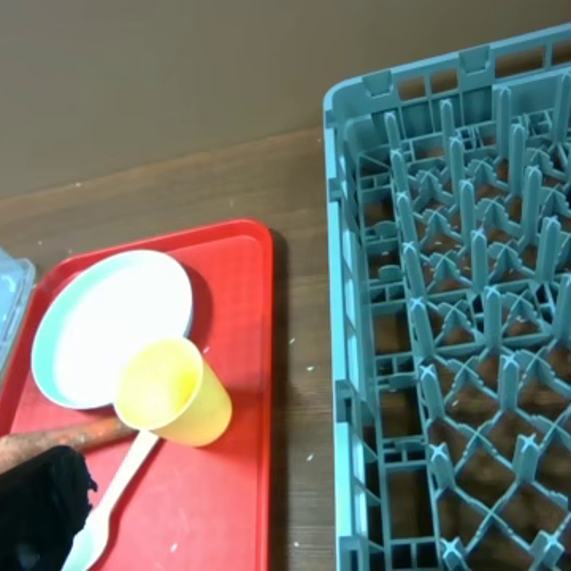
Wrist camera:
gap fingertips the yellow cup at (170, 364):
34.6 cm
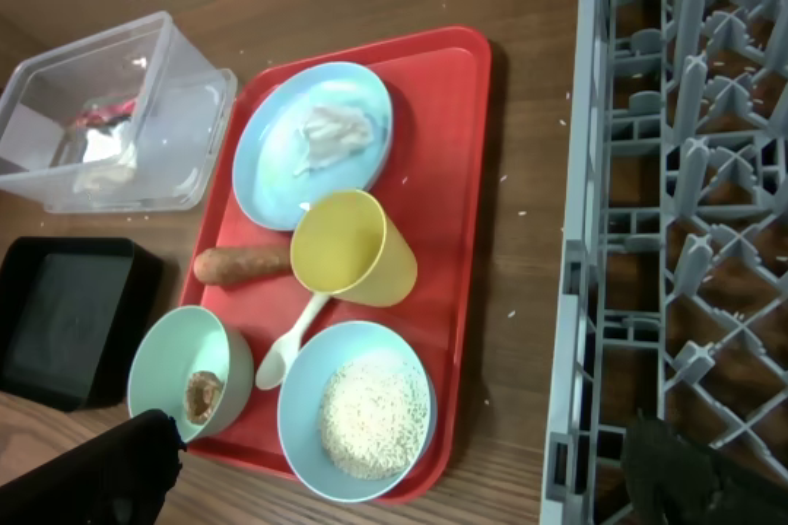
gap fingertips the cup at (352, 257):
28.4 cm
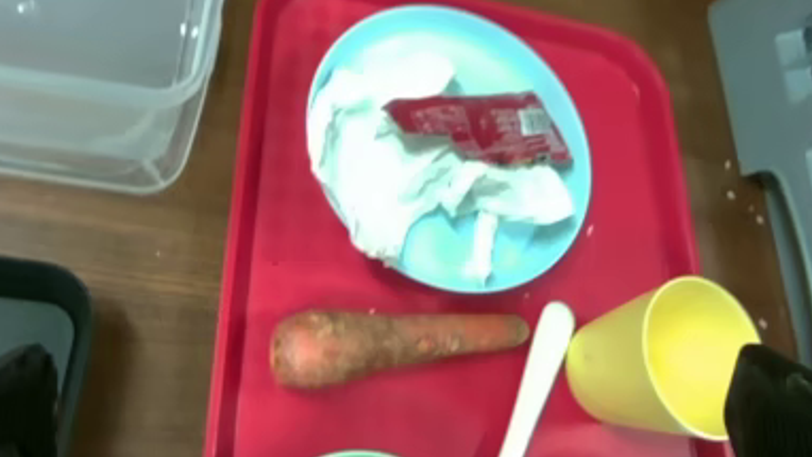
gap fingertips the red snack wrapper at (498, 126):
32.3 cm
